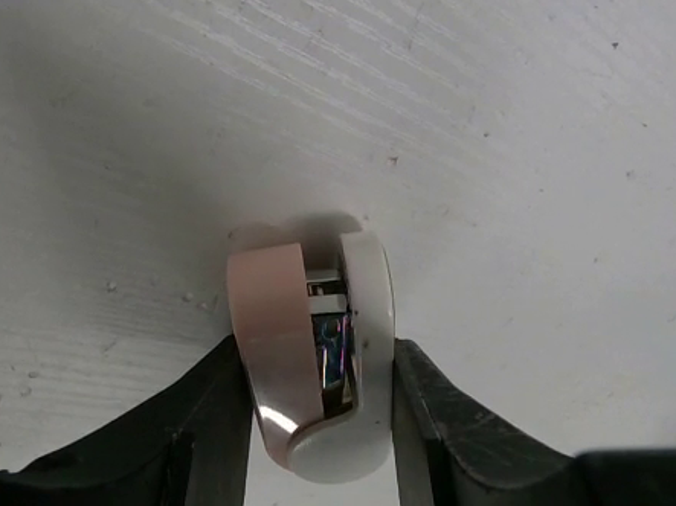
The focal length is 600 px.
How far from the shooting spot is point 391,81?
0.114m

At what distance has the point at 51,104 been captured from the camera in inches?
3.95

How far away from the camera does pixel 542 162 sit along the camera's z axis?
0.136 metres

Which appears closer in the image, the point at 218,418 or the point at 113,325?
the point at 218,418

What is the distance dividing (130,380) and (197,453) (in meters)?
0.070

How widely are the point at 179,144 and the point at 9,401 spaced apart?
0.080 meters

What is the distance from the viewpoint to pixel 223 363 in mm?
120

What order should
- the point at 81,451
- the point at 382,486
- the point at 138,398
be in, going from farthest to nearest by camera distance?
the point at 382,486 > the point at 138,398 > the point at 81,451

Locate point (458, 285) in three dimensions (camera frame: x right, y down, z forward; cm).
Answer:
(3.2, 0.9, 15.6)

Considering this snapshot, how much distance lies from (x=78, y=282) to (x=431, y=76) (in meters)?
0.083

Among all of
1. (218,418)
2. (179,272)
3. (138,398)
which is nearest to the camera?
(218,418)

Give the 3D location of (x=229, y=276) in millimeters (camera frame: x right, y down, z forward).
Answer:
(-22, 5, 121)

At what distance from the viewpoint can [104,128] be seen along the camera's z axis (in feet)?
0.346

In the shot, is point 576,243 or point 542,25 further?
point 576,243

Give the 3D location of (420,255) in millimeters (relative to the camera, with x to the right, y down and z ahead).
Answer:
(20, 1, 145)

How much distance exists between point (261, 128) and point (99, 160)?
0.030 metres

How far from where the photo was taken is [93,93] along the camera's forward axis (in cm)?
10.1

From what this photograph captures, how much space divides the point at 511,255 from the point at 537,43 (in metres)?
0.056

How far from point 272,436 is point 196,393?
0.128ft

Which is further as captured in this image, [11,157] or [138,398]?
[138,398]

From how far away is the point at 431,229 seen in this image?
14.1cm

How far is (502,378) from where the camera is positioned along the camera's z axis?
7.51 inches

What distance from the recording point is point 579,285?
0.170 metres
